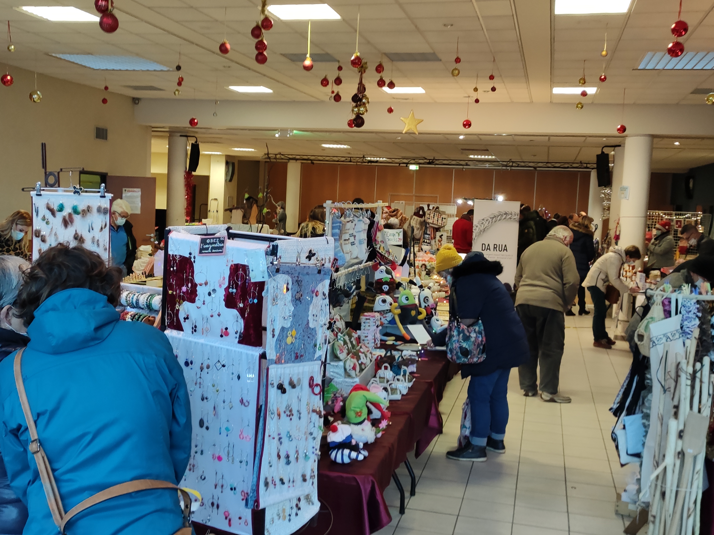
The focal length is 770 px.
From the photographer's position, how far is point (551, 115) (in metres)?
12.4

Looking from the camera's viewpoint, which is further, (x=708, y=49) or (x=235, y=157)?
(x=235, y=157)

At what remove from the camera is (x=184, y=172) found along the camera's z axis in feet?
51.6

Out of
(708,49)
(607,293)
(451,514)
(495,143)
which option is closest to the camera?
(451,514)

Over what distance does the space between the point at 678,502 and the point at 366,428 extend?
1.31 metres

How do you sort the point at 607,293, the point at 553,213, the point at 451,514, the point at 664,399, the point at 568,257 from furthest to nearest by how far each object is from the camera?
1. the point at 553,213
2. the point at 607,293
3. the point at 568,257
4. the point at 451,514
5. the point at 664,399

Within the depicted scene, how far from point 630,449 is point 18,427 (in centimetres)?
287

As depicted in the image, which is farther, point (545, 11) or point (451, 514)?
point (545, 11)

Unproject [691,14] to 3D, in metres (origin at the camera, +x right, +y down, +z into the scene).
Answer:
(2.80, -2.13, 6.63)

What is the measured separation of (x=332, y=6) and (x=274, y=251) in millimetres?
4626

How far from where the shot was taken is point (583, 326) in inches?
435

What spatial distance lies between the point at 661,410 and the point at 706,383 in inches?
11.2

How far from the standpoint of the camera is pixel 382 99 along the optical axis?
42.0ft

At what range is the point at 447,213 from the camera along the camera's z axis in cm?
1405

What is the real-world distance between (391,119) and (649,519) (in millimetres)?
10475

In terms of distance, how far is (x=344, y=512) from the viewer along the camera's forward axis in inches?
121

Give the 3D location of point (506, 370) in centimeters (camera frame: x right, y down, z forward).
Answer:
(95, 65, 493)

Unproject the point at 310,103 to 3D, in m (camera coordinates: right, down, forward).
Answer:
(-0.82, -2.83, 13.19)

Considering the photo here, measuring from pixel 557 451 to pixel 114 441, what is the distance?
4.11m

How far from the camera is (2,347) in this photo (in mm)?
2042

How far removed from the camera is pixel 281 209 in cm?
1823

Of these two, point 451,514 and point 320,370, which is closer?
point 320,370

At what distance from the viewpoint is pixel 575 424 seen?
5.99m
